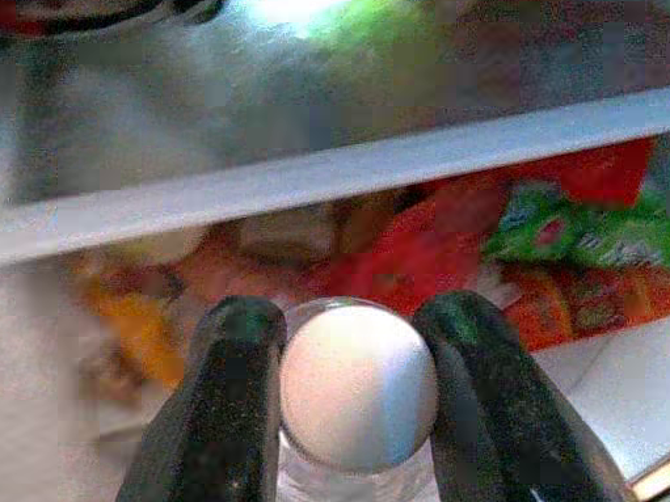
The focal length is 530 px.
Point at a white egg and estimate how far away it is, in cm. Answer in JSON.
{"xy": [357, 367], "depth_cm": 8.6}
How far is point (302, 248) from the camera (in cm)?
44.3
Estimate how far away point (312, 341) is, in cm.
8.8
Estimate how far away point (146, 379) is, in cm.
42.5
